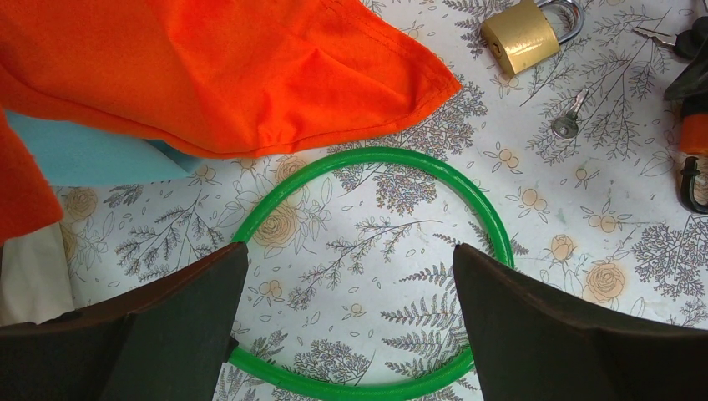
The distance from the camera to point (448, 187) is 10.8 in.
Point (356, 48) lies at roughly 11.0 in from the camera.
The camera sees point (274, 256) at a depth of 10.9 in.
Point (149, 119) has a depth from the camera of 5.8 in.
